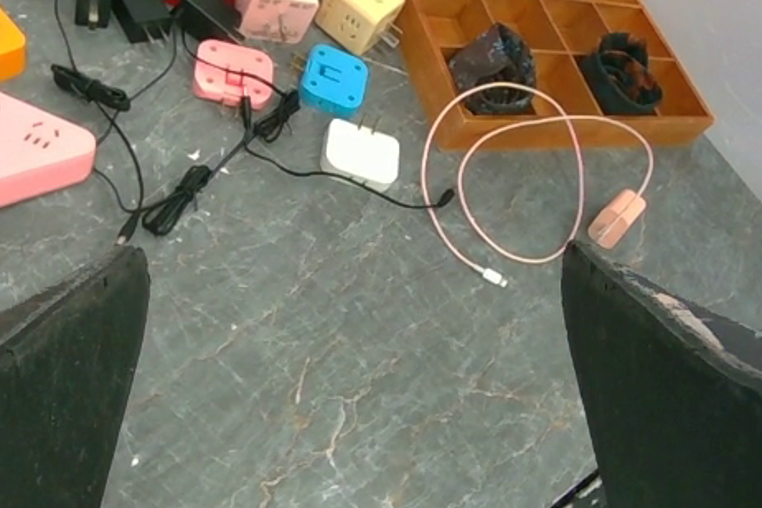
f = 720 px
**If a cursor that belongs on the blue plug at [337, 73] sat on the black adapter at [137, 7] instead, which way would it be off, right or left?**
left

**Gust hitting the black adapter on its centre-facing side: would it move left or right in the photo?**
left

